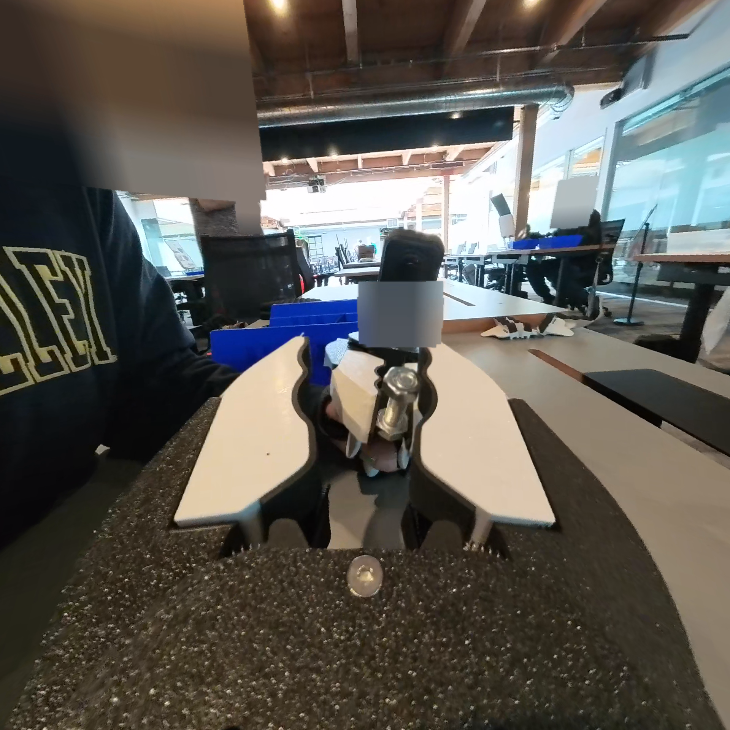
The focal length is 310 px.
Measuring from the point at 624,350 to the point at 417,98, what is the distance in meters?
4.871

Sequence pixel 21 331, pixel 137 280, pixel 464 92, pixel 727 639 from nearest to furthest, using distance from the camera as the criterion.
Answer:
pixel 727 639 → pixel 21 331 → pixel 137 280 → pixel 464 92

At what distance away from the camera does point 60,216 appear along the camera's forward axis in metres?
0.222

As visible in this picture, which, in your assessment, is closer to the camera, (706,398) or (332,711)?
(332,711)

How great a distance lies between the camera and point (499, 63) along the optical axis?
3.932 m

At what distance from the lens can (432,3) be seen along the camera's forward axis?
324.8 cm

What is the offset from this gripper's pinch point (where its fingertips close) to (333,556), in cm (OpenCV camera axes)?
(-0.5, 4.2, -9.2)

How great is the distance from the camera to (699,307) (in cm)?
173.6

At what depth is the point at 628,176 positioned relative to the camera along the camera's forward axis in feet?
14.317

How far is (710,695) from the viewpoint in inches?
4.79

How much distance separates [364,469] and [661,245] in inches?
221.66

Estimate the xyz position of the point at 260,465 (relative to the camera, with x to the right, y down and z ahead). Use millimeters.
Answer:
(-24, 23, 71)

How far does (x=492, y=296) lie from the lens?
961 mm

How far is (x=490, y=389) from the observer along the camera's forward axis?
9.4 cm

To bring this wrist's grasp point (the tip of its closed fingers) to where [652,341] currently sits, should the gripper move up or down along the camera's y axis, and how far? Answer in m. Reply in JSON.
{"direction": "up", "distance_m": 0.138}

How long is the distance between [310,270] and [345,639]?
3087 millimetres

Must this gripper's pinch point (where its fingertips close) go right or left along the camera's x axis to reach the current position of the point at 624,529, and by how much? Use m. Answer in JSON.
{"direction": "right", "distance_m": 0.049}

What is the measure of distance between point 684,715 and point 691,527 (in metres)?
0.231

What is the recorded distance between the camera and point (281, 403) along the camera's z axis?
0.089 meters

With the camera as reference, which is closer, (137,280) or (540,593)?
(540,593)

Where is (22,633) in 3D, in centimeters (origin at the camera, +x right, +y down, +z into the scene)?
(-18.1, 14.2, 16.2)

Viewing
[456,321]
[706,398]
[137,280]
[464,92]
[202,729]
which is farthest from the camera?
[464,92]

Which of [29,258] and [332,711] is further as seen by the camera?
[29,258]

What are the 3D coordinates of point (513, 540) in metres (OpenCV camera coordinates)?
(0.027, 0.032, 0.057)

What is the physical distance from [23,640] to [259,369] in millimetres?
208

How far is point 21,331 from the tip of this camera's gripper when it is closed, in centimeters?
22.3

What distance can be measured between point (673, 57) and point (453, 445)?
612.8 centimetres
